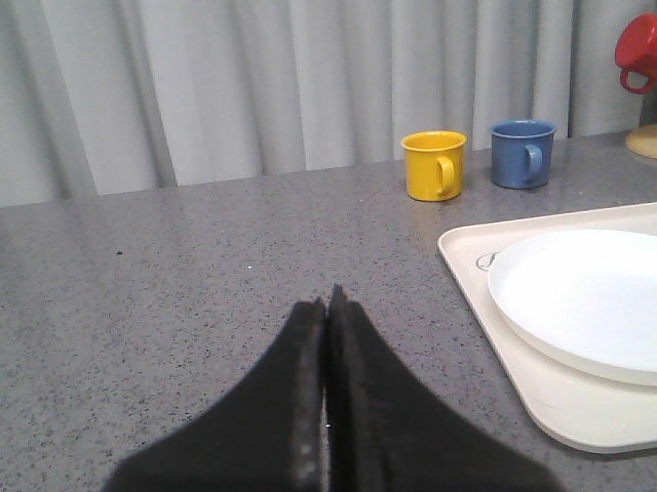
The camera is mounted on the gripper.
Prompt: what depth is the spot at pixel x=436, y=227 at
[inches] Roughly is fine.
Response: 21 inches

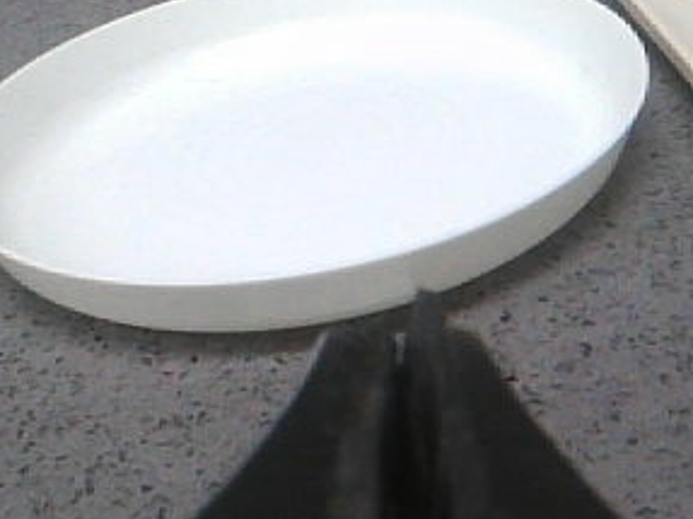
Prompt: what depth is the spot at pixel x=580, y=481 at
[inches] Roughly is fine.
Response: 3 inches

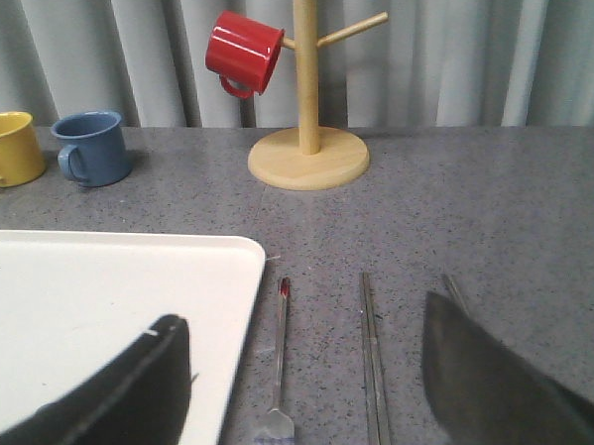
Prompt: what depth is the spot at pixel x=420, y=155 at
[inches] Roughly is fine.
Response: 23 inches

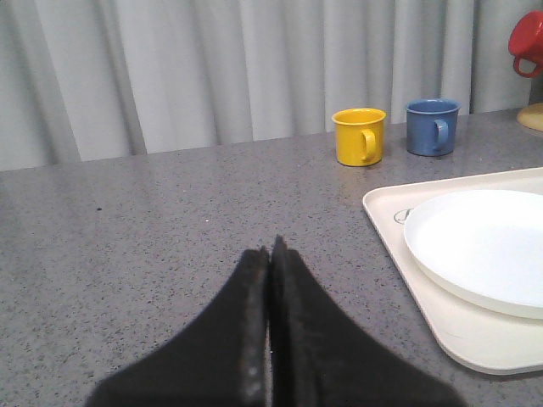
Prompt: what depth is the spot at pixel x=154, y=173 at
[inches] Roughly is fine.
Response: 26 inches

